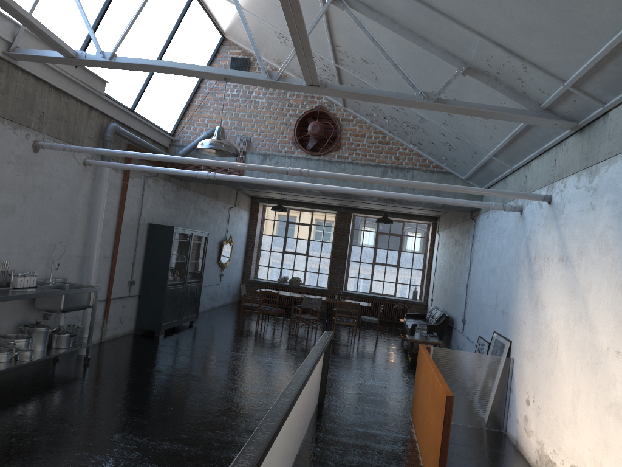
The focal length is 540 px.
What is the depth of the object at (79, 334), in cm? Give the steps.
Edges: (80, 324), (78, 344)
Real size ~ 30.1 cm
Apparent size = sqrt((80 - 78)**2 + (344 - 324)**2) = 20 px
Distance from the camera = focal length * real size / apparent size = 540 * 30.1 / 20 = 812.7 cm
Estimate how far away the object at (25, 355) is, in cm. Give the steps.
Edges: (15, 355), (33, 355)
Real size ~ 22.1 cm
Apparent size = 33 - 15 = 18 px
Distance from the camera = focal length * real size / apparent size = 540 * 22.1 / 18 = 663.0 cm
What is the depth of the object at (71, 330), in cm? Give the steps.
Edges: (71, 323), (71, 337)
Real size ~ 20.6 cm
Apparent size = 337 - 323 = 14 px
Distance from the camera = focal length * real size / apparent size = 540 * 20.6 / 14 = 794.6 cm
